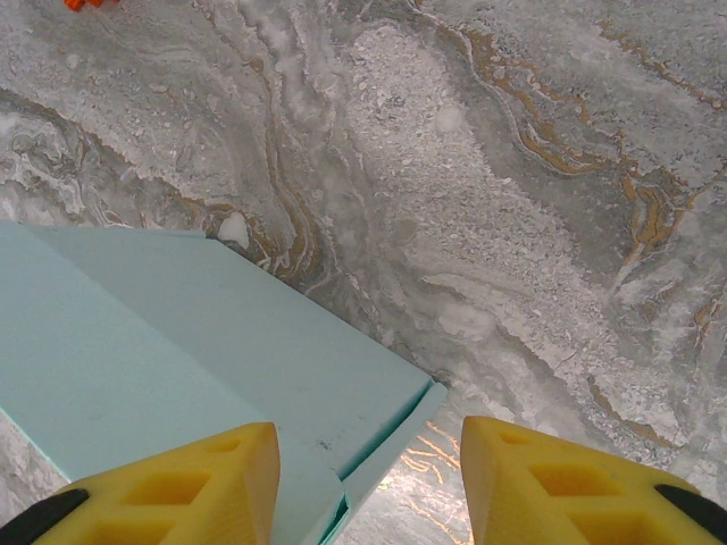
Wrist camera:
**Question:** Camera distance of the spot at pixel [453, 273]?
**Answer:** 20.2 cm

**Question:** which is deeper the spot at pixel [331, 64] or the spot at pixel [237, 492]
**Answer:** the spot at pixel [331, 64]

**Question:** Quick one: depth of the spot at pixel [500, 56]?
**Answer:** 19.5 cm

**Question:** Along the viewing direction, how far away is the spot at pixel [442, 133]?
**Answer:** 20.4 cm

